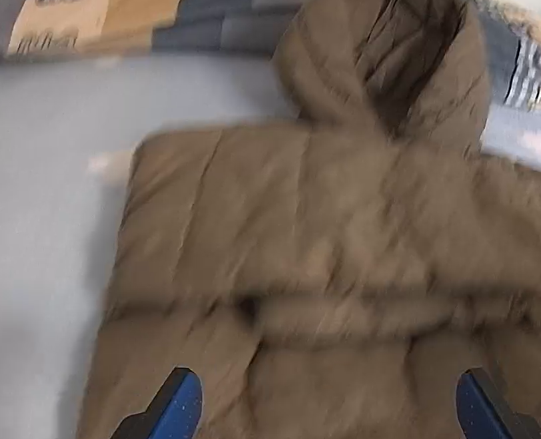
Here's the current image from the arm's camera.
Which is nearer in depth, point (205, 436) or point (353, 169)?
point (205, 436)
Kindly provide the distance between point (111, 297) and point (175, 312).
around 0.047 m
Which has more distance from the camera: point (151, 176) or point (175, 312)?
point (151, 176)
What distance is point (111, 297) from the camera at?
around 0.246 m
What depth would a depth sensor at the camera report for point (249, 78)?
around 0.558 m
Depth reading at point (212, 131)?
around 0.341 m
